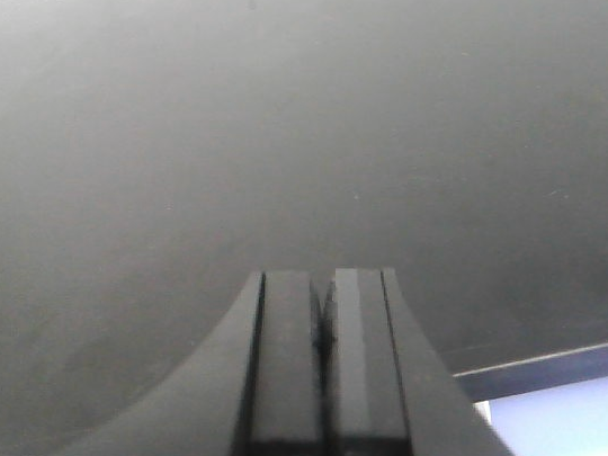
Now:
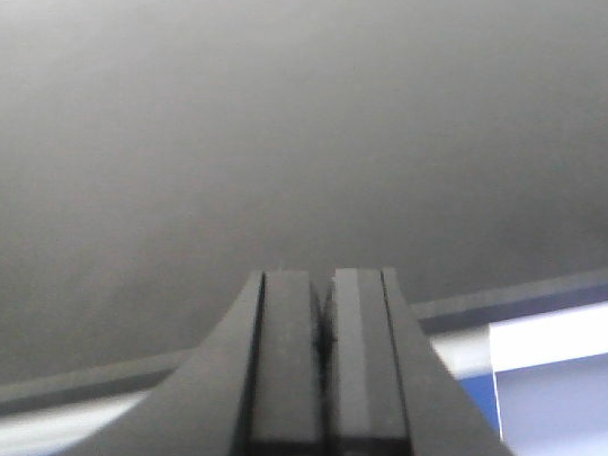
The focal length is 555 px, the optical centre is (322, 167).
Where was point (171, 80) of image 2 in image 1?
[145, 104]
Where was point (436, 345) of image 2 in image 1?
hidden
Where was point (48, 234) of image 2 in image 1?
[7, 281]
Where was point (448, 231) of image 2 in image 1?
[438, 283]
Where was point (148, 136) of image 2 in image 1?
[118, 167]
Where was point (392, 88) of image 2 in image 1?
[377, 116]
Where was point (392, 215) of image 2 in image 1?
[377, 264]
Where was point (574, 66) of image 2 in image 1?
[570, 94]
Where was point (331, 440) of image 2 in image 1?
on the gripper
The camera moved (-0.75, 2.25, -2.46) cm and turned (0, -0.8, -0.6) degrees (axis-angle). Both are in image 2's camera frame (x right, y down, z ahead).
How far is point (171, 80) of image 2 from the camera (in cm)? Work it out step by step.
Match in image 1: (145, 104)
Lens distortion: small
Without the rotation = (145, 104) rotated by (0, 0.8, 0.6) degrees = (154, 102)
Disparity in y = 102 - 80 = 22 px
Pixels from centre = 102 - 167 = -65 px
Depth = (focal length × move down - pixels from centre × move ahead) / disparity = (555 × 2.25 - (-65) × (-2.46)) / 22 = (1248.75 - 159.9) / 22 = 1088.85 / 22 = 49.5 cm
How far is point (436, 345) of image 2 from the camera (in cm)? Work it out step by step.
Match in image 1: hidden, so can't triangulate
Depth ≈ 25.2 cm
